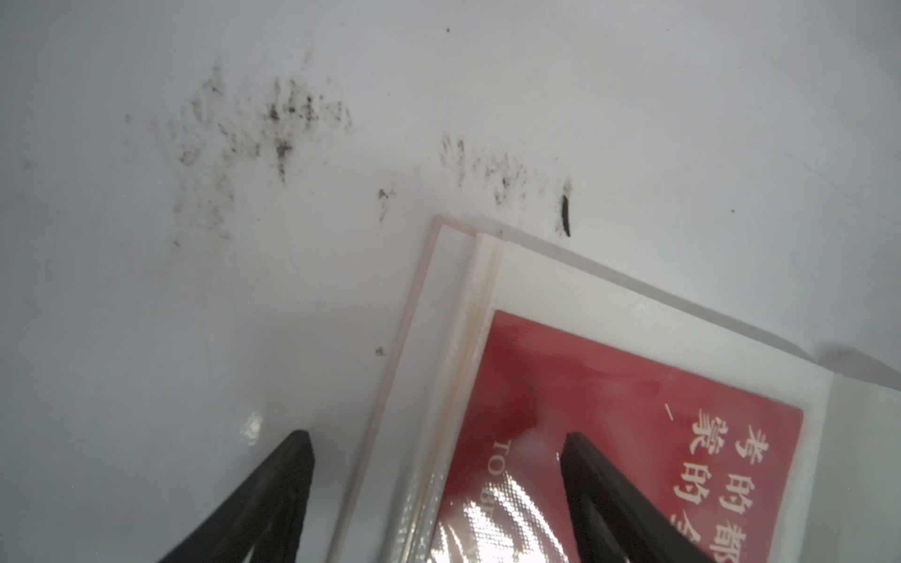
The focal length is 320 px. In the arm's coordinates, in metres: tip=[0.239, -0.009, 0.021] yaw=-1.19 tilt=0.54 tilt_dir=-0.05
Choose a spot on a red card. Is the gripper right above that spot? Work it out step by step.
Red card: at (699, 440)
Spot straight below the gripper: (438, 434)
Gap right in the image ≈ 0.102 m
Gap up in the image ≈ -0.009 m
Image right, in the arm's axes = (cos(yaw), sin(yaw)) = (cos(-1.19), sin(-1.19)) = (0.372, -0.928)
Image up, in the arm's axes = (-sin(yaw), cos(yaw)) = (0.928, 0.372)
Move = gap right × image right + gap up × image up = 0.102 × (0.372, -0.928) + (-0.009) × (0.928, 0.372) = (0.030, -0.098) m
Target = tip + move = (0.239, -0.009) + (0.030, -0.098) = (0.269, -0.107) m
Distance to move = √(0.030² + (-0.098)²) = 0.102 m
Lined up (within 0.02 m)? 0.102 ≥ 0.02, so no
